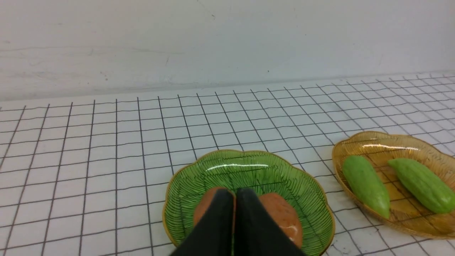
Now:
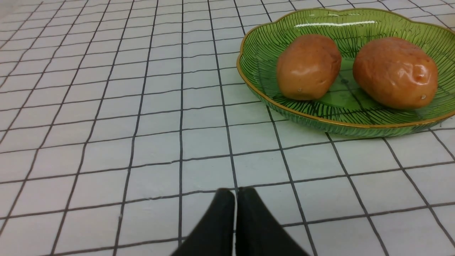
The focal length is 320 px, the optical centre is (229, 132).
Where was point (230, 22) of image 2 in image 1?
[158, 146]
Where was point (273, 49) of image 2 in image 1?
[193, 185]
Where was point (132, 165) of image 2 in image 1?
out of view
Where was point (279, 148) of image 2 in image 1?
out of view
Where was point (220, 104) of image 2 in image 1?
[149, 246]
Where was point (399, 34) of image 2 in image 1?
[285, 175]
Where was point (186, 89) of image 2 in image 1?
[119, 228]
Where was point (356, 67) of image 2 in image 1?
hidden
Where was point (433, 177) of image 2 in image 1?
out of view
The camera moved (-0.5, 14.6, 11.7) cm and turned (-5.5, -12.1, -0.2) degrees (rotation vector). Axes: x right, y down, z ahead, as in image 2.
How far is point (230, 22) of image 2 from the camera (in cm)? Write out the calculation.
Same point in image 1: (158, 146)
Lens distortion: small
Corrected for the turn = (158, 146) rotated by (5.5, 12.1, 0.2) degrees = (227, 115)
Shift in y = 115 - 22 = 93 px
Pixels from centre = 115 - 132 = -17 px
Depth = (focal length * move down - pixels from centre * move ahead) / shift = (320 * 14.6 - (-17) * 11.7) / 93 = (4672 - (-198.9)) / 93 = 4870.9 / 93 = 52.4 cm
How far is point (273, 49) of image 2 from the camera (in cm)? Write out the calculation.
Same point in image 1: (193, 185)
Lens distortion: small
Corrected for the turn = (193, 185) rotated by (5.5, 12.1, 0.2) degrees = (261, 154)
Shift in y = 154 - 49 = 105 px
Pixels from centre = 154 - 132 = 22 px
Depth = (focal length * move down - pixels from centre * move ahead) / shift = (320 * 14.6 - 22 * 11.7) / 105 = (4672 - 257.4) / 105 = 4414.6 / 105 = 42.0 cm
